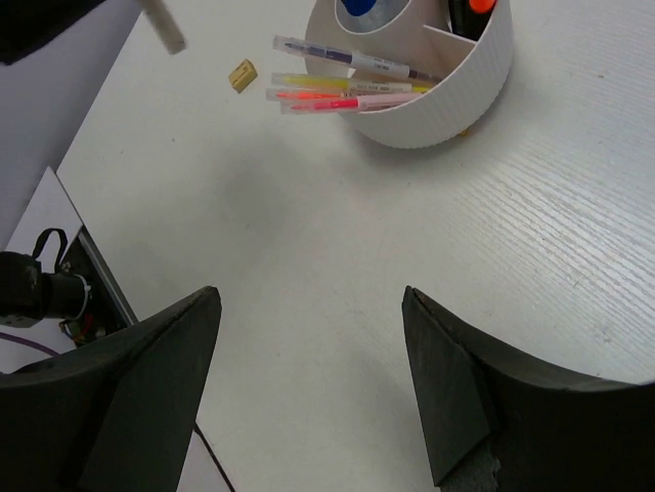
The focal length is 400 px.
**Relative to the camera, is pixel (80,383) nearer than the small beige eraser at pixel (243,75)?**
yes

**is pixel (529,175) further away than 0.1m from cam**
yes

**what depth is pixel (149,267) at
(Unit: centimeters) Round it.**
53cm

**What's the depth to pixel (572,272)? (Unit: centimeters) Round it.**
28cm

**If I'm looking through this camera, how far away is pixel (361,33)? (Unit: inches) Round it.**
10in

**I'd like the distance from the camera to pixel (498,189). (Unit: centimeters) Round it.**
31cm

